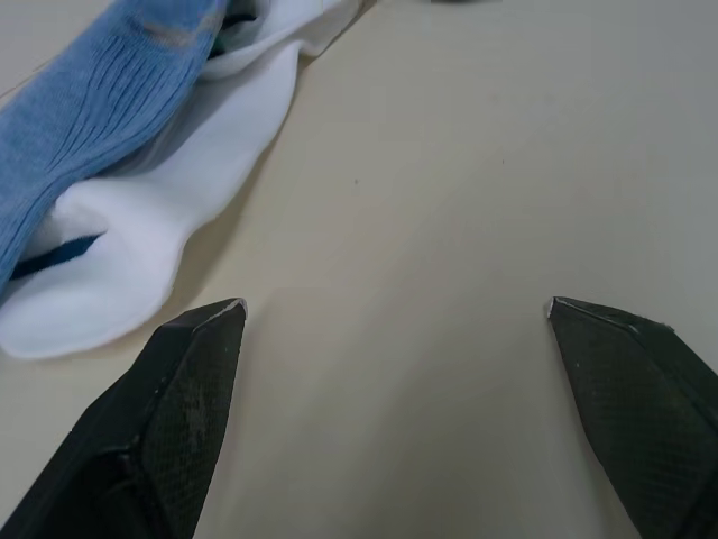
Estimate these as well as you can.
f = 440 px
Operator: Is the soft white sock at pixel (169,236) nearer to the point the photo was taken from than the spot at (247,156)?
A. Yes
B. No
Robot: A
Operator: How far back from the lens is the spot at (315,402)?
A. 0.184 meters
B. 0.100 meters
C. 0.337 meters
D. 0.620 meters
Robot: B
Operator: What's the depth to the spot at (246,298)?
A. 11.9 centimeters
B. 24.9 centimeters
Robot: A
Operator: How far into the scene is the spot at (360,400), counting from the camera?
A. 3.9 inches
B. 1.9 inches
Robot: A
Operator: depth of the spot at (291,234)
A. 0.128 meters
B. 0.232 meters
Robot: A
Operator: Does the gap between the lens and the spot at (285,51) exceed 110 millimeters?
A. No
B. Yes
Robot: B
